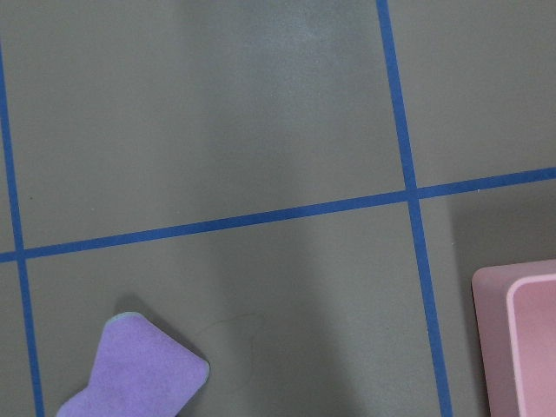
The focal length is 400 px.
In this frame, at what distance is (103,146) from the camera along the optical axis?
0.410 meters

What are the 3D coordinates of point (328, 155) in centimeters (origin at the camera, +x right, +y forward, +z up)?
(4.7, 37.7, 4.9)

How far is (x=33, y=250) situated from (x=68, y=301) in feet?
0.214

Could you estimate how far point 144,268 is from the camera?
1.321ft

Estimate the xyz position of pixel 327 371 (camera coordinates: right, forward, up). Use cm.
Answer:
(4.6, 37.5, -15.3)

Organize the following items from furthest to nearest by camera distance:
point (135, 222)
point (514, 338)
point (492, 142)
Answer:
point (135, 222), point (492, 142), point (514, 338)

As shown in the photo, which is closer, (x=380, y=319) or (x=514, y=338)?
(x=514, y=338)

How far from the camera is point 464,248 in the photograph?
0.359 metres

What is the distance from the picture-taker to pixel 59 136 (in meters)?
0.417

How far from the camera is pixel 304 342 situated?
379 millimetres

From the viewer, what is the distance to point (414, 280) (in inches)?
14.37

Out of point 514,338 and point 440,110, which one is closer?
point 514,338

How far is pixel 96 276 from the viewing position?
16.14 inches

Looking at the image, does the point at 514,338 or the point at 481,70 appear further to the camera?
the point at 481,70

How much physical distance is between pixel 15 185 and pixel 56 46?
15.2 cm

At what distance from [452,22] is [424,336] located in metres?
0.286

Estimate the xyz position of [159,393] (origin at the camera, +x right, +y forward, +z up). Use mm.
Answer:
(-107, 359, -167)

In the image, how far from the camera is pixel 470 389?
1.171 ft

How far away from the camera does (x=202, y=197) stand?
395 mm

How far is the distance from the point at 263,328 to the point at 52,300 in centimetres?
22.4

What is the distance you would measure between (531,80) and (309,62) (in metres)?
0.197

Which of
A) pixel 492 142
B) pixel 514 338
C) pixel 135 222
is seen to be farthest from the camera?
pixel 135 222

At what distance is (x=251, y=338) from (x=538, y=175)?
0.979 feet
